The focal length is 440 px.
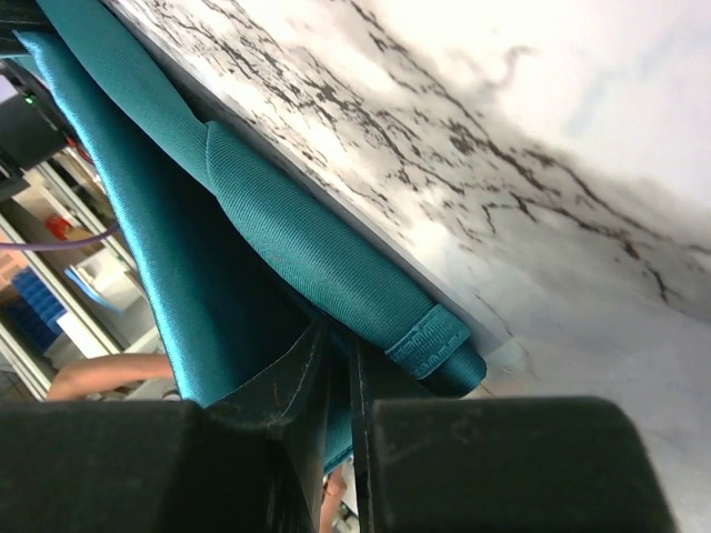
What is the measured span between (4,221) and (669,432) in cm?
278.2

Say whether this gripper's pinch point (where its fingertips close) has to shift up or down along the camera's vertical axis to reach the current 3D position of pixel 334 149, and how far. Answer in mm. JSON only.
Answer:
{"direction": "up", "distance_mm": 43}

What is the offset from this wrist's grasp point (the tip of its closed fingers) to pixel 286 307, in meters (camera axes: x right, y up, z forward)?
(-0.017, 0.008, -0.012)

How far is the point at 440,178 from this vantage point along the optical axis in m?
0.07

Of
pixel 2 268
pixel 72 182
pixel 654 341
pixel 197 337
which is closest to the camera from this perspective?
pixel 654 341

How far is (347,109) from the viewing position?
0.07 metres

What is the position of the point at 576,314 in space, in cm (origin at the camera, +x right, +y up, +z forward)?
(3.3, -0.7, 6.6)

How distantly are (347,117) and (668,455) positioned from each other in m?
0.06

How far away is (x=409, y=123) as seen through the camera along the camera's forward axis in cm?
6.3

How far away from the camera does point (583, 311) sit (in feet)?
0.21

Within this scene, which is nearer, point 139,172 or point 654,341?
point 654,341

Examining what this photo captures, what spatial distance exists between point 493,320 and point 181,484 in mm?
65

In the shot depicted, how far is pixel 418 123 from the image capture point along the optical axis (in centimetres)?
6.1

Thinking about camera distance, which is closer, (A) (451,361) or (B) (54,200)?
(A) (451,361)

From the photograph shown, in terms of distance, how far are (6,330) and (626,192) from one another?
2656 millimetres

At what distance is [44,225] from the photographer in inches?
93.21

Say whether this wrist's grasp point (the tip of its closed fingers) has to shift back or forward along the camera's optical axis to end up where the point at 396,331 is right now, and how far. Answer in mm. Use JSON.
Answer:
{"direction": "back", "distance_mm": 51}

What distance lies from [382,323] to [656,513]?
0.07m

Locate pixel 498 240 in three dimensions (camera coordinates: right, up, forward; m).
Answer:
(0.021, 0.004, 0.067)

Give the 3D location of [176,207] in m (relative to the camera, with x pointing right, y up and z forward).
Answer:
(-0.053, 0.018, 0.127)

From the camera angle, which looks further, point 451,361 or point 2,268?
point 2,268

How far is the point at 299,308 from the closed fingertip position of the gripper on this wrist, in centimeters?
2.0

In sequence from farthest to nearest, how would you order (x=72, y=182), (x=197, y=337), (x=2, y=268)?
1. (x=72, y=182)
2. (x=2, y=268)
3. (x=197, y=337)

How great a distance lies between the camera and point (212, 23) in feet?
0.28

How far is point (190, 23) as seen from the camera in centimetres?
9.1

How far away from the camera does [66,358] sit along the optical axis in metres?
2.19

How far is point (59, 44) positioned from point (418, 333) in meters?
0.14
